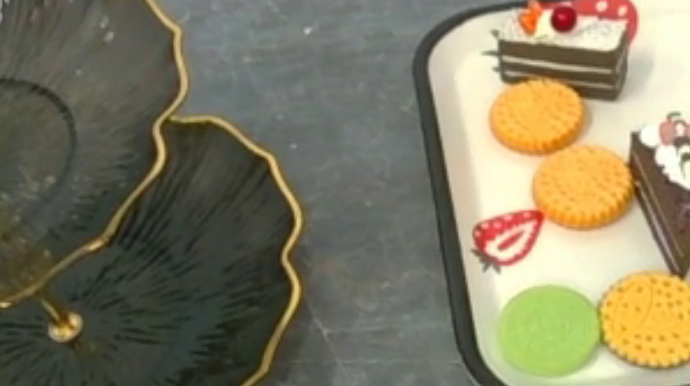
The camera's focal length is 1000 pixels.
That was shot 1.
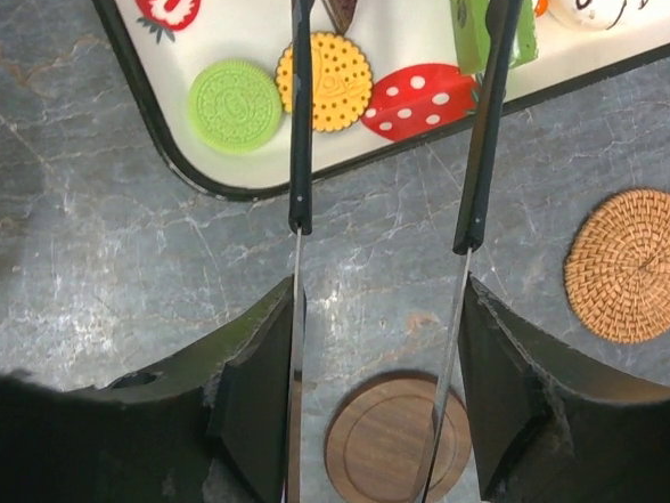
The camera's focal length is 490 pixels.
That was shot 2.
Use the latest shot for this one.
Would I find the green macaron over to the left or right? Left.
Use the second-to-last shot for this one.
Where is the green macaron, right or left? Right.
